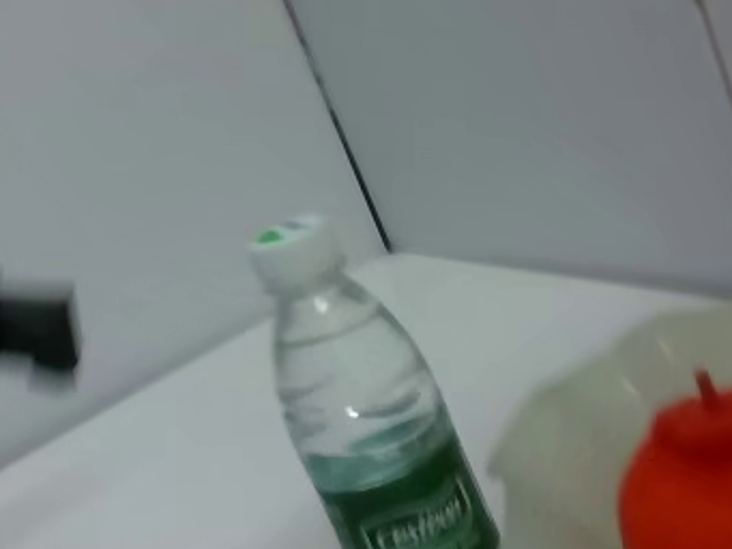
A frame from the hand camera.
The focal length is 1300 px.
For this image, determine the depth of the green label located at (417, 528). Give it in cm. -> About 49.2 cm
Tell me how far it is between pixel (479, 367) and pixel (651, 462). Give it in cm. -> About 28.6 cm
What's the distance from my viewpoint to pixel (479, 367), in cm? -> About 75.6 cm
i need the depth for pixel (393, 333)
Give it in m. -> About 0.492 m
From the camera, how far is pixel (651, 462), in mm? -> About 473 mm
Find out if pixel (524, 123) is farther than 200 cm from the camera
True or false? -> False
